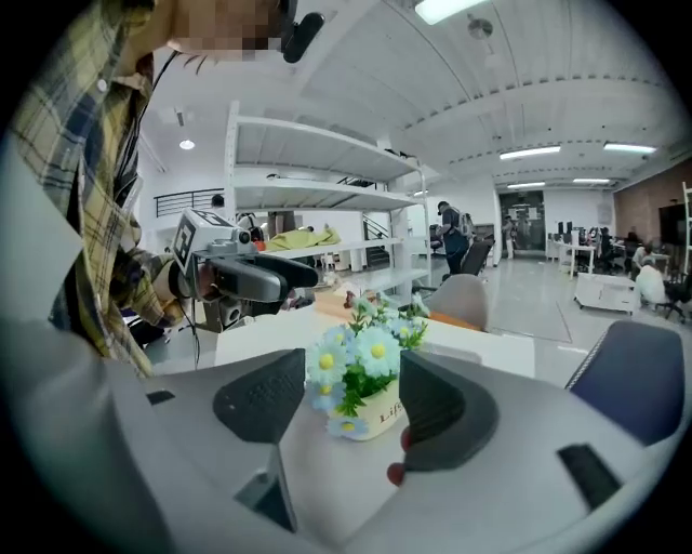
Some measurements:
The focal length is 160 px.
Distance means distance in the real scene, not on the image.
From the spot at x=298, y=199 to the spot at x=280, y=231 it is sixty-seven centimetres.
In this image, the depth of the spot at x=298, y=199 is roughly one hundred twenty-seven centimetres.
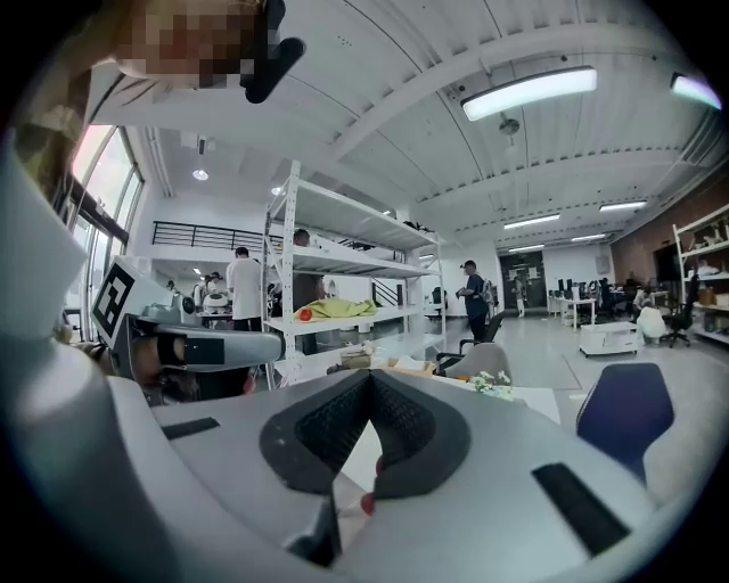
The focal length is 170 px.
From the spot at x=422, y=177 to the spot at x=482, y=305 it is two hundred forty-one centimetres.
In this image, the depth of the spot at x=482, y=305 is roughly two hundred seventy-two centimetres.
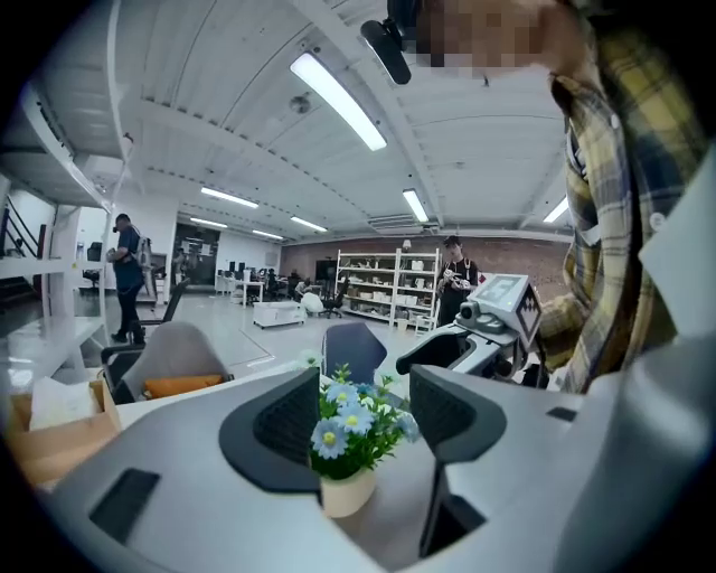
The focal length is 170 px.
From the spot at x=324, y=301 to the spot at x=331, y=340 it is three hundred ninety-one centimetres.
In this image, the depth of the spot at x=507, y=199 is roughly two hundred fifty-two centimetres.
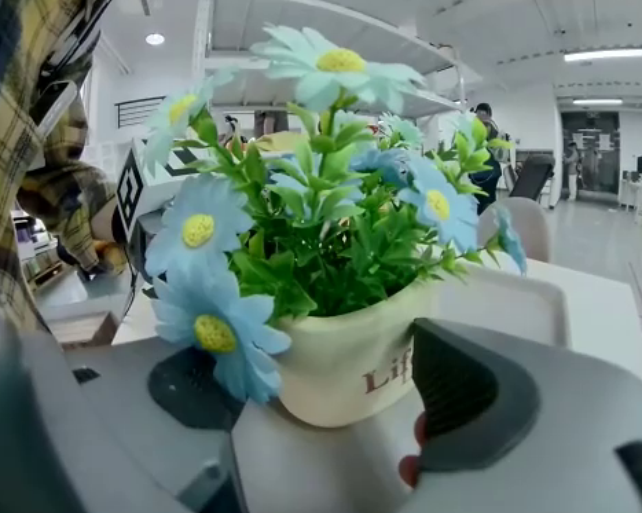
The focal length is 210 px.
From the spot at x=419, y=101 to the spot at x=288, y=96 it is ninety-eight centimetres.
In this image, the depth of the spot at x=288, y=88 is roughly ninety-five centimetres.
